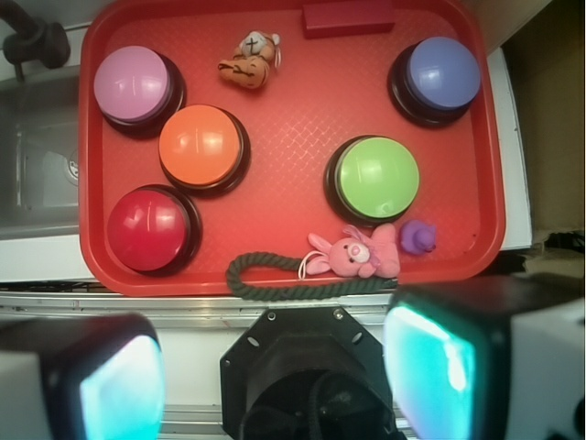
Length of the small orange striped plush tiger at (250, 62)? Reply in plain English.
Answer: The physical length of the small orange striped plush tiger at (250, 62) comes to roughly 6.2 centimetres.
The small orange striped plush tiger at (250, 62) is how far from the orange button at (201, 146)? Reply in plain English.
Answer: Going straight from the orange button at (201, 146) to the small orange striped plush tiger at (250, 62) covers 8.8 centimetres.
